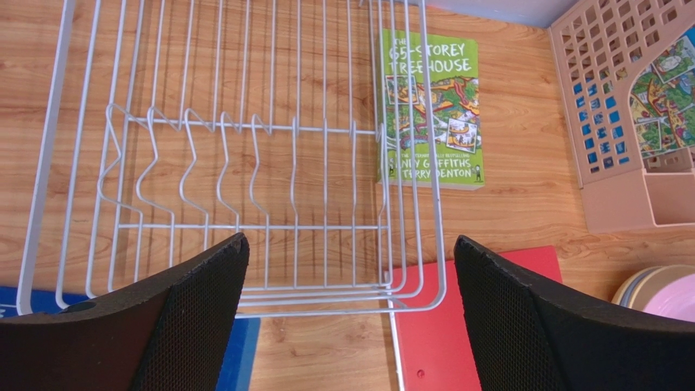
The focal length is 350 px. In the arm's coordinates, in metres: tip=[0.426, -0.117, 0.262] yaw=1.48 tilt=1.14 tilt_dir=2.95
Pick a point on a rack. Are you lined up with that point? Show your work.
Rack: at (240, 132)
Going straight down, the gripper lands at: (300, 271)
Offset right in the image ≈ -0.075 m
Offset up in the image ≈ 0.152 m
Image right, in the arm's axes = (cos(yaw), sin(yaw)) = (cos(1.48), sin(1.48)) = (0.091, 0.996)
Image up, in the arm's axes = (-sin(yaw), cos(yaw)) = (-0.996, 0.091)
Move = offset right × image right + offset up × image up = -0.075 × (0.091, 0.996) + 0.152 × (-0.996, 0.091) = (-0.158, -0.061) m
New position = tip + move = (0.426, -0.117) + (-0.158, -0.061) = (0.268, -0.178) m
Distance to move = √((-0.158)² + (-0.061)²) = 0.169 m
Lined up (within 0.02 m)? 0.169 ≥ 0.02, so no
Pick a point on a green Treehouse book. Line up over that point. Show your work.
Green Treehouse book: at (452, 52)
Going straight down, the gripper lands at: (300, 271)
Offset right in the image ≈ 0.178 m
Offset up in the image ≈ 0.280 m
Image right, in the arm's axes = (cos(yaw), sin(yaw)) = (cos(1.48), sin(1.48)) = (0.091, 0.996)
Image up, in the arm's axes = (-sin(yaw), cos(yaw)) = (-0.996, 0.091)
Move = offset right × image right + offset up × image up = 0.178 × (0.091, 0.996) + 0.280 × (-0.996, 0.091) = (-0.263, 0.203) m
New position = tip + move = (0.426, -0.117) + (-0.263, 0.203) = (0.163, 0.086) m
Distance to move = √((-0.263)² + 0.203²) = 0.332 m
Lined up before the move (within 0.02 m)? 0.332 ≥ 0.02, so no
